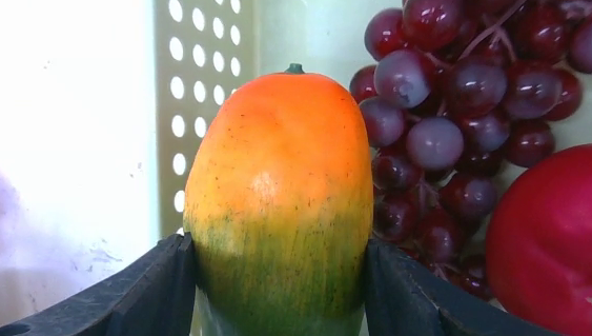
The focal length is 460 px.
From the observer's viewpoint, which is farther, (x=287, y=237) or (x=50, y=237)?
(x=50, y=237)

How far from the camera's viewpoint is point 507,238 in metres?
0.157

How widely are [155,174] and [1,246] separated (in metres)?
0.217

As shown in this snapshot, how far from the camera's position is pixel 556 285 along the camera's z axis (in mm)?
145

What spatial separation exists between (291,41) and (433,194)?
10.7 centimetres

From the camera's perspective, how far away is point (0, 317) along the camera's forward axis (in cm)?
31.9

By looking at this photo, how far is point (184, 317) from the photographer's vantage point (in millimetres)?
121

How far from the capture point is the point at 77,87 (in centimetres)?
28.4

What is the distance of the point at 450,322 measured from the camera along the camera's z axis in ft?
0.250

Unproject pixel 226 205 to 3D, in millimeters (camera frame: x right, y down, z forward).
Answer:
(-19, 11, 126)

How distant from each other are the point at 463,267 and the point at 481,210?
29mm

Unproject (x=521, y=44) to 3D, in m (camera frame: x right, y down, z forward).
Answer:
(0.079, -0.043, 0.162)

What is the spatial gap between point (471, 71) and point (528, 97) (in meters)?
0.023

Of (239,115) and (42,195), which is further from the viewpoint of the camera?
(42,195)

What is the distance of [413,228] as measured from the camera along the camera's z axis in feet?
0.619

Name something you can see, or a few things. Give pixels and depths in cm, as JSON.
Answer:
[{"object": "orange-green mango", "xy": [283, 225], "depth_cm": 12.2}]

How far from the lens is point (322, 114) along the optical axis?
131 millimetres

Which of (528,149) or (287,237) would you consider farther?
(528,149)
